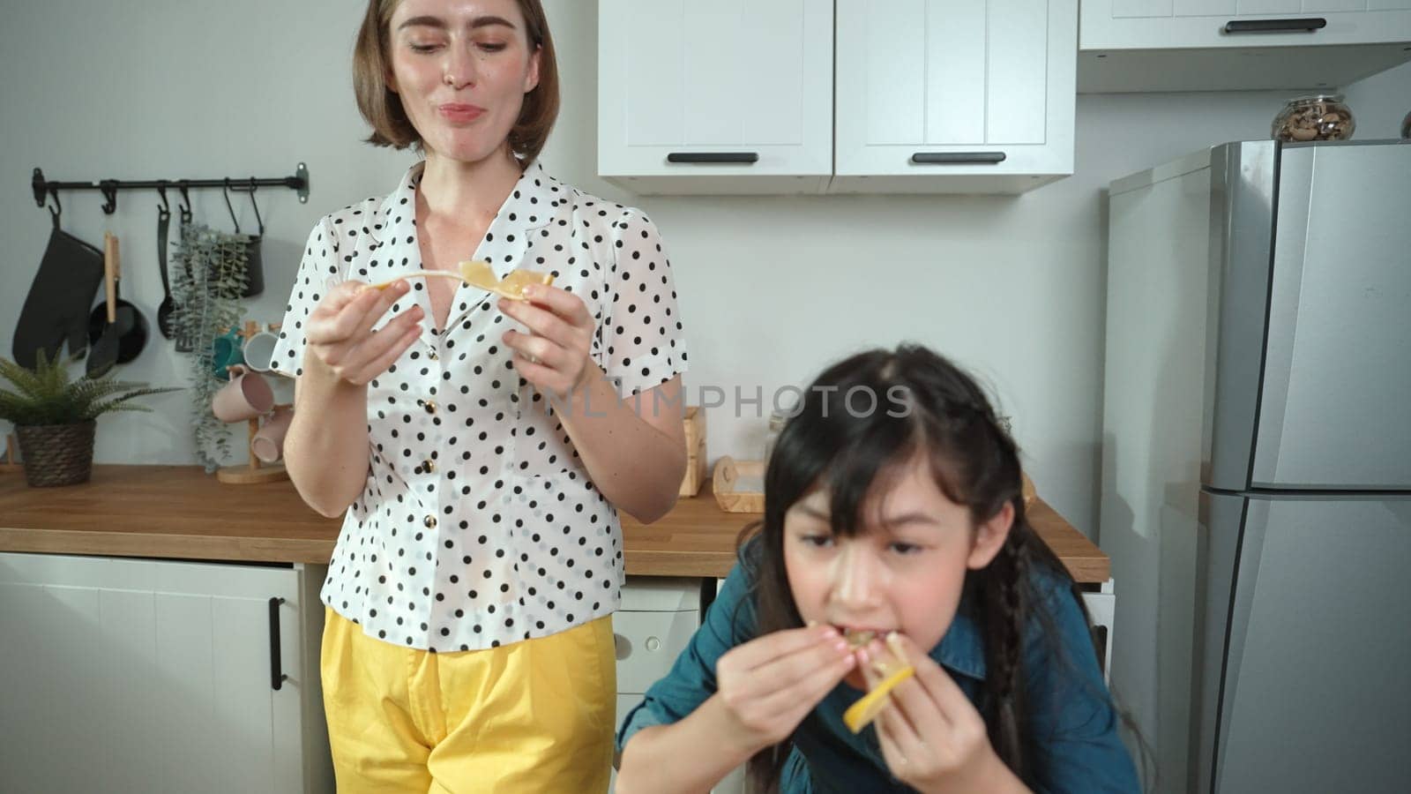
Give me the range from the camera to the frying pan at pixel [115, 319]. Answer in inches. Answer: The camera is 97 in from the frying pan at pixel [115, 319].
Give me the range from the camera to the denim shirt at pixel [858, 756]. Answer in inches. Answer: The camera is 45 in from the denim shirt at pixel [858, 756].
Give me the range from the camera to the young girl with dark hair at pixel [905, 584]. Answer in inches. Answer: The camera is 38 in from the young girl with dark hair at pixel [905, 584].
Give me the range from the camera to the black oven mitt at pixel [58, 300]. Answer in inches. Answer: The camera is 97 in from the black oven mitt at pixel [58, 300].
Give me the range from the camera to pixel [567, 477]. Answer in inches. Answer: The camera is 48 in from pixel [567, 477].
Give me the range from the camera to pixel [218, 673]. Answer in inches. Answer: The camera is 73 in from pixel [218, 673].
